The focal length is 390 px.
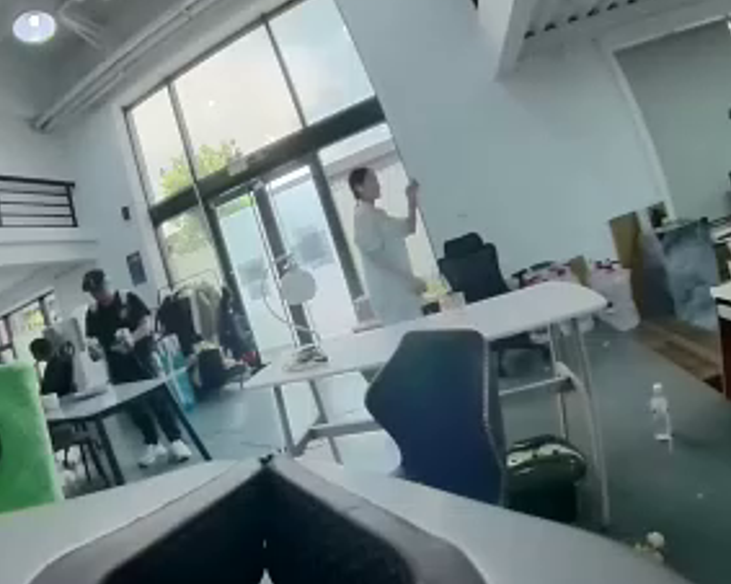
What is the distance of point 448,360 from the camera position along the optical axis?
3.055 feet

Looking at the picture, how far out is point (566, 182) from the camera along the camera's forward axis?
12.080ft

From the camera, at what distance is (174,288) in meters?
4.83

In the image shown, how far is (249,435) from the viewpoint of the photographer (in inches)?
114.52

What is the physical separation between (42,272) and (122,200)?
184.0cm

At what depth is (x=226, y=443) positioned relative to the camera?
2.81 m

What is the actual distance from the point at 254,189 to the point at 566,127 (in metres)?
3.48

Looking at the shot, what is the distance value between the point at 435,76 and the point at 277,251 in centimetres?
264.3

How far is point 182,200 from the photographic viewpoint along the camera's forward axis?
4.75m

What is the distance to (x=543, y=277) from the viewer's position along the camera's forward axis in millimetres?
3248

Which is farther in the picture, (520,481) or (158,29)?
(158,29)

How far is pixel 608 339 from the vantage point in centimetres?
314.6

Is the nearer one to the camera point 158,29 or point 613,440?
point 613,440

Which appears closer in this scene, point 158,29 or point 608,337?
point 608,337

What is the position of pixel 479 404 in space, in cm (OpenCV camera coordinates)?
(24.3, 23.5, 83.6)

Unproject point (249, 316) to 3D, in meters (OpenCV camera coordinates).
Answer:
(-1.448, 0.323, 4.796)

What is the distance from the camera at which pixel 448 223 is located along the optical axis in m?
4.00

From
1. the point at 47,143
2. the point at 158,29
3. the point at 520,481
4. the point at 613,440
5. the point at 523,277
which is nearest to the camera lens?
the point at 520,481

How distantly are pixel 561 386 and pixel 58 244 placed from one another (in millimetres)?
5682

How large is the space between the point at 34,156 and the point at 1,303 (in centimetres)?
317.2

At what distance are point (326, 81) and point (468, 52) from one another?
161.9 centimetres

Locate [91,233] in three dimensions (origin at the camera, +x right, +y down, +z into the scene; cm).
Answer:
(-398.2, -84.2, 480.7)

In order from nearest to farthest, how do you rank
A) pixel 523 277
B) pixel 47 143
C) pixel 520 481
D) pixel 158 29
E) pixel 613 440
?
pixel 520 481 → pixel 613 440 → pixel 523 277 → pixel 158 29 → pixel 47 143
